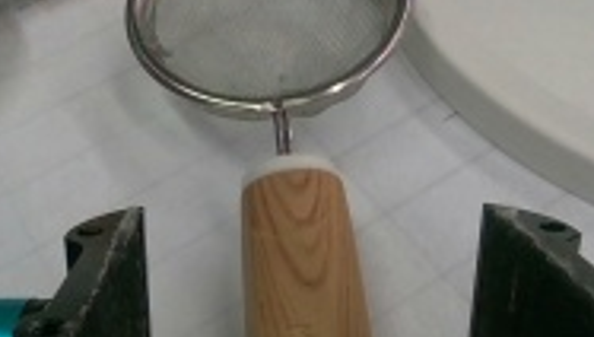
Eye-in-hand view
quick q: pixel [214, 297] under 6.8 cm from the cam? True or false?
false
Compute the depth difference, pixel [119, 122] minus pixel [338, 230]. Roughly is fine. Tell me briefly.
Close to 4 cm.
How far is pixel [227, 135] from me, looking through this camera? Roughly is fine. Tell me briefly.
I'd estimate 17 cm.
I need the actual distance from pixel [214, 297] to pixel [119, 122], not the on-screen one. Roughly is fine. Tell me briefly.
About 6 cm, straight-line.
Please tell me the depth of pixel [96, 166] as seen from the camera. Roughly is fine. Tell me briefly.
About 17 cm from the camera.
Which is the more distant of pixel [557, 166] and pixel [306, 23]? Tell me briefly.
My answer is pixel [306, 23].
